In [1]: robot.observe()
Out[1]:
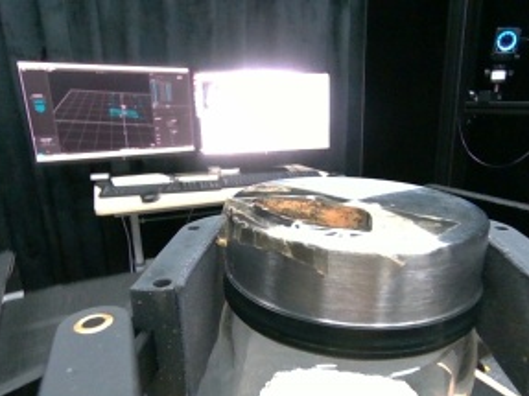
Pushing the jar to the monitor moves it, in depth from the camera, farther
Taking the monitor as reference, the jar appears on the right side in the photo.
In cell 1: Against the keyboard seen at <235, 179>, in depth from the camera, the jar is closer.
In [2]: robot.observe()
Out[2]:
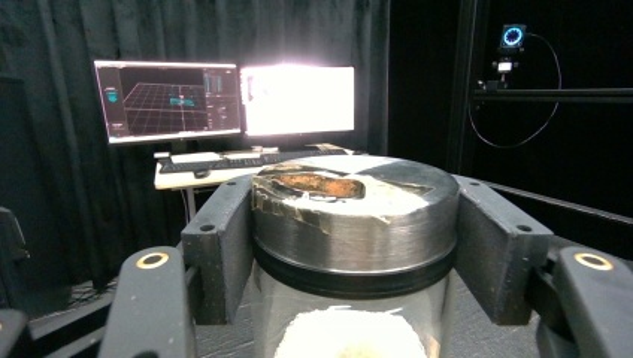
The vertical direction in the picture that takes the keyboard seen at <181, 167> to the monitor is up.
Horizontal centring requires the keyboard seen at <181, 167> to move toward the right.
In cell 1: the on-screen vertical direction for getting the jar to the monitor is up
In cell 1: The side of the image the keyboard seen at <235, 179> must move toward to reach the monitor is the left.
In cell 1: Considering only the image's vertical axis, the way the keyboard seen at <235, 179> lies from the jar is up.
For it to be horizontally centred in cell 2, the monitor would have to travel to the right.
